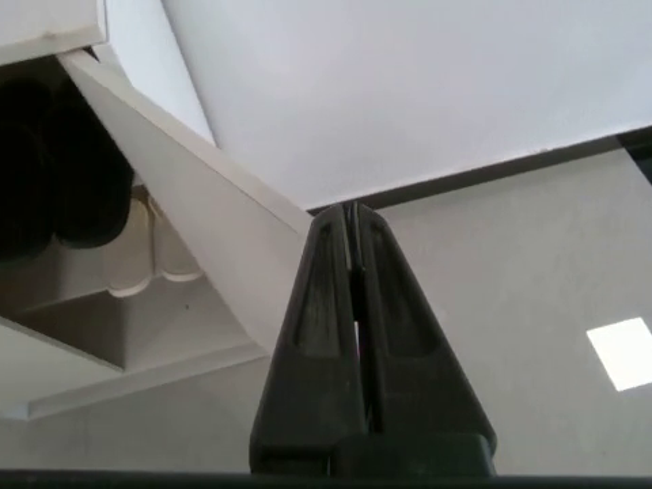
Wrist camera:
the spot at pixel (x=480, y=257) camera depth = 1.104 m
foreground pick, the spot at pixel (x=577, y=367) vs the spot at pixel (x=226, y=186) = the spot at pixel (x=226, y=186)
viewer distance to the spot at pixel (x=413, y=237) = 1.125 m
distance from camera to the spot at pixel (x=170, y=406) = 0.984 m
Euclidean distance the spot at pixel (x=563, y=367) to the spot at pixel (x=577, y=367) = 0.034 m
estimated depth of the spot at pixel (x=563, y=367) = 1.010 m
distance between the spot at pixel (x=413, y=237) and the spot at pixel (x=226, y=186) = 0.942 m
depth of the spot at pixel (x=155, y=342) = 0.891 m
